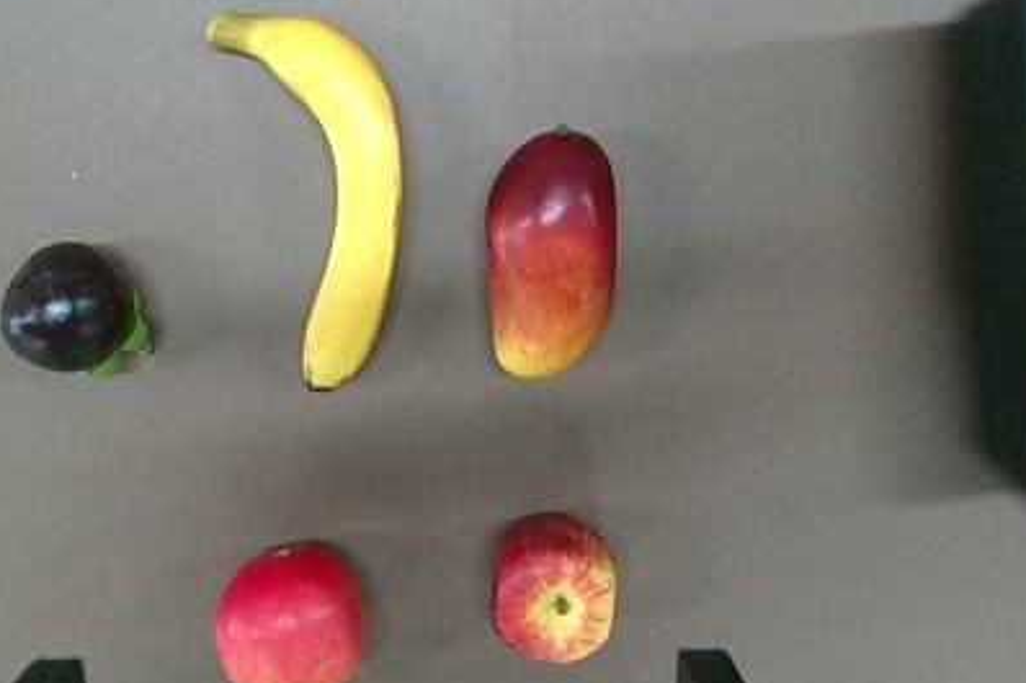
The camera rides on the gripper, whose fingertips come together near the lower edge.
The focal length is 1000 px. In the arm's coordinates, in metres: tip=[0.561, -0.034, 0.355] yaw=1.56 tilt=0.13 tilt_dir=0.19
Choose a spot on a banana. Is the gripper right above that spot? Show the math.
Banana: pixel (349, 194)
Going straight down, the gripper lands at: (413, 274)
Offset right in the image ≈ -0.029 m
Offset up in the image ≈ 0.046 m
Image right, in the arm's axes = (cos(yaw), sin(yaw)) = (cos(1.56), sin(1.56)) = (0.011, 1.000)
Image up, in the arm's axes = (-sin(yaw), cos(yaw)) = (-1.000, 0.011)
Move = offset right × image right + offset up × image up = -0.029 × (0.011, 1.000) + 0.046 × (-1.000, 0.011) = (-0.046, -0.028) m
Target = tip + move = (0.561, -0.034) + (-0.046, -0.028) = (0.515, -0.062) m
Length of the move = √((-0.046)² + (-0.028)²) = 0.054 m
Lined up (within 0.02 m)? 0.054 ≥ 0.02, so no
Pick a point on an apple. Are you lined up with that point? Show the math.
Apple: pixel (555, 583)
Going straight down, the gripper lands at: (413, 274)
Offset right in the image ≈ 0.067 m
Offset up in the image ≈ -0.145 m
Image right, in the arm's axes = (cos(yaw), sin(yaw)) = (cos(1.56), sin(1.56)) = (0.011, 1.000)
Image up, in the arm's axes = (-sin(yaw), cos(yaw)) = (-1.000, 0.011)
Move = offset right × image right + offset up × image up = 0.067 × (0.011, 1.000) + (-0.145) × (-1.000, 0.011) = (0.146, 0.065) m
Target = tip + move = (0.561, -0.034) + (0.146, 0.065) = (0.707, 0.031) m
Length of the move = √(0.146² + 0.065²) = 0.160 m
Lined up (within 0.02 m)? 0.160 ≥ 0.02, so no
